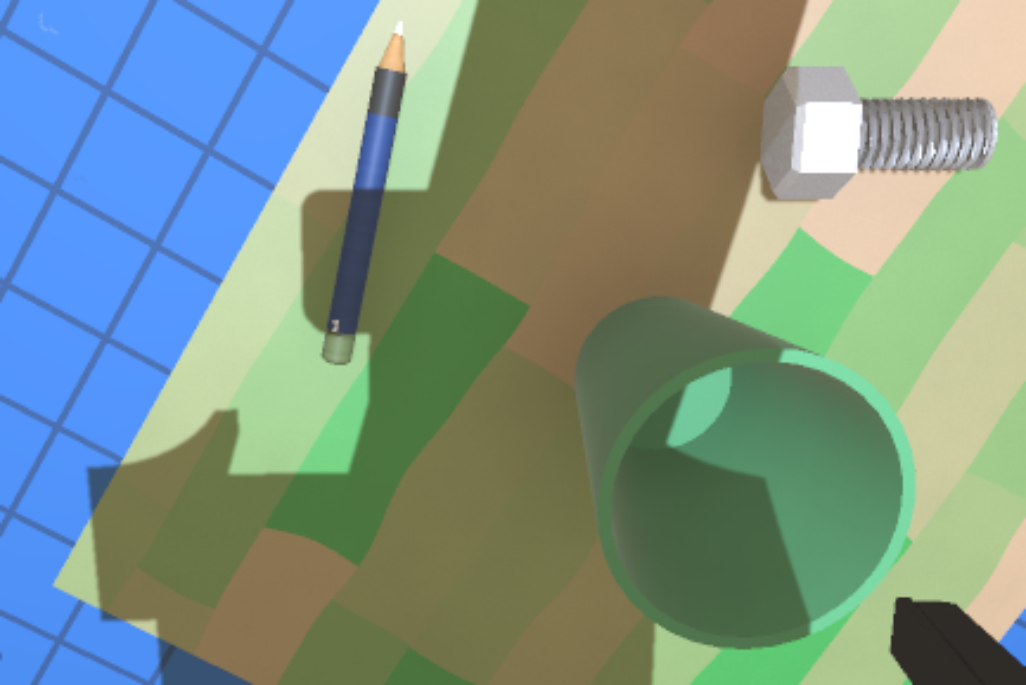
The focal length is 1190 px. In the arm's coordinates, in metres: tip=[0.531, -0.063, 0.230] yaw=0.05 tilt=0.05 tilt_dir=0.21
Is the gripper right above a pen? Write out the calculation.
Pen: pixel (366, 202)
Where the gripper would land: (404, 236)
Error right in the image ~ -0.010 m
Error up in the image ~ 0.012 m
Image right, in the arm's axes = (cos(yaw), sin(yaw)) = (cos(0.05), sin(0.05)) = (0.999, 0.050)
Image up, in the arm's axes = (-sin(yaw), cos(yaw)) = (-0.050, 0.999)
Move = error right * image right + error up * image up = -0.010 * (0.999, 0.050) + 0.012 * (-0.050, 0.999) = (-0.011, 0.011) m
New position = tip + move = (0.531, -0.063) + (-0.011, 0.011) = (0.520, -0.052) m
Length of the move = sqrt((-0.011)**2 + 0.011**2) = 0.016 m
Lined up (within 0.02 m)? 0.016 < 0.02, so yes
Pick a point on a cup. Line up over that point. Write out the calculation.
Cup: pixel (738, 475)
Where the gripper would land: (404, 236)
Error right in the image ~ 0.092 m
Error up in the image ~ -0.063 m
Image right, in the arm's axes = (cos(yaw), sin(yaw)) = (cos(0.05), sin(0.05)) = (0.999, 0.050)
Image up, in the arm's axes = (-sin(yaw), cos(yaw)) = (-0.050, 0.999)
Move = error right * image right + error up * image up = 0.092 * (0.999, 0.050) + (-0.063) * (-0.050, 0.999) = (0.095, -0.058) m
New position = tip + move = (0.531, -0.063) + (0.095, -0.058) = (0.626, -0.121) m
Length of the move = sqrt(0.095**2 + (-0.058)**2) = 0.111 m
Lined up before the move (within 0.02 m)? 0.111 >= 0.02, so no
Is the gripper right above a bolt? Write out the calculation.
Bolt: pixel (873, 133)
Where the gripper would land: (404, 236)
Error right in the image ~ 0.126 m
Error up in the image ~ 0.030 m
Image right, in the arm's axes = (cos(yaw), sin(yaw)) = (cos(0.05), sin(0.05)) = (0.999, 0.050)
Image up, in the arm's axes = (-sin(yaw), cos(yaw)) = (-0.050, 0.999)
Move = error right * image right + error up * image up = 0.126 * (0.999, 0.050) + 0.030 * (-0.050, 0.999) = (0.124, 0.036) m
New position = tip + move = (0.531, -0.063) + (0.124, 0.036) = (0.655, -0.027) m
Length of the move = sqrt(0.124**2 + 0.036**2) = 0.129 m
Lined up (within 0.02 m)? 0.129 >= 0.02, so no
